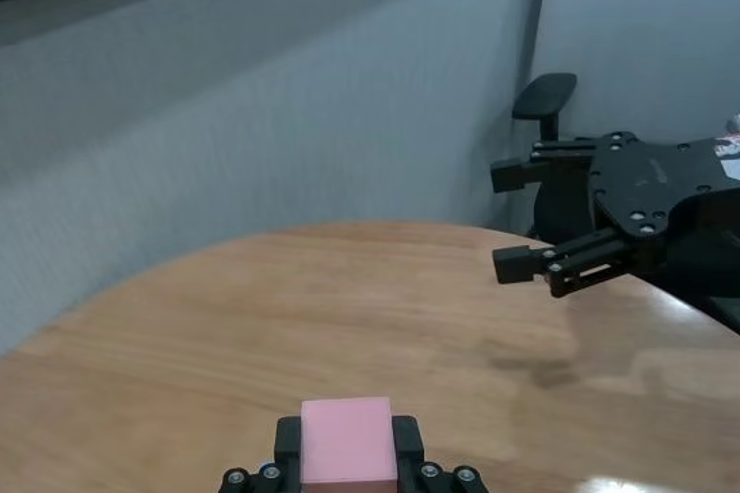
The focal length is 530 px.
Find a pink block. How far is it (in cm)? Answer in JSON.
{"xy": [348, 444], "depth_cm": 16.7}
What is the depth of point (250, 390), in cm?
36.0
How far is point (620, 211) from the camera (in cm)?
24.9
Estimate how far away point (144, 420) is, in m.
0.355
